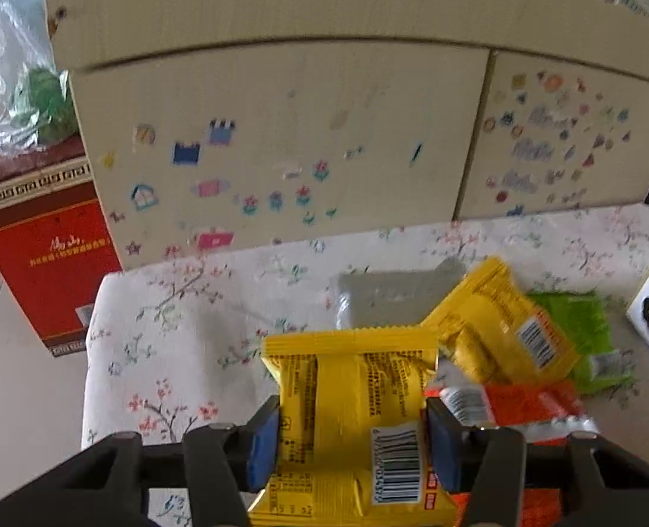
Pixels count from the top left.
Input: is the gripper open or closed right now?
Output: it's partly open, with its fingers on either side of a yellow packet.
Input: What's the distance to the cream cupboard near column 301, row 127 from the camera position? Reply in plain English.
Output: Its depth is about 26.5 centimetres.
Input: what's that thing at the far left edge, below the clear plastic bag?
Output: a red box with gold writing
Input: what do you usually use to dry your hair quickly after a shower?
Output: a hair dryer
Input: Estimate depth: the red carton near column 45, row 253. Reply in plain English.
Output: Roughly 45.0 centimetres.
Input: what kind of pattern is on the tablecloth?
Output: branches with small flowers
